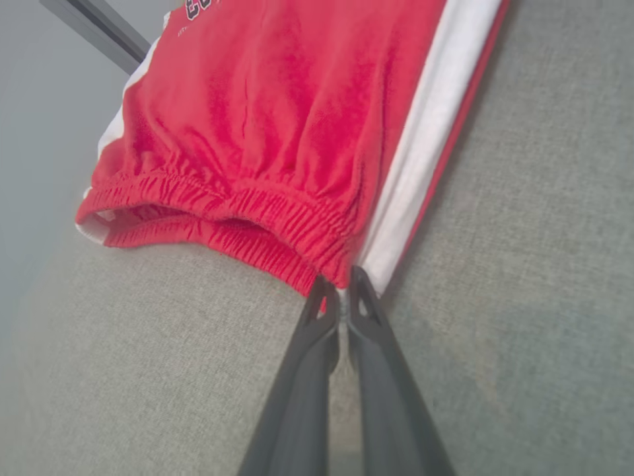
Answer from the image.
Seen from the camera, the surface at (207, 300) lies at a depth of sixteen centimetres.
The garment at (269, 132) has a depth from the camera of fifteen centimetres.
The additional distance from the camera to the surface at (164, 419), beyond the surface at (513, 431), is six centimetres.
